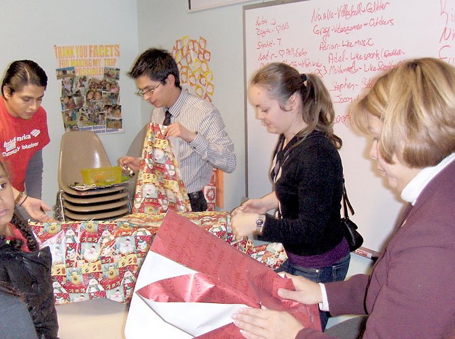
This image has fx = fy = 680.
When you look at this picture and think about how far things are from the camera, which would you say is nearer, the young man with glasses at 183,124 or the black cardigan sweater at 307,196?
black cardigan sweater
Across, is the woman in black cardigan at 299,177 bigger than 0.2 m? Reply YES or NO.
YES.
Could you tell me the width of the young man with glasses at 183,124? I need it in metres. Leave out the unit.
0.56
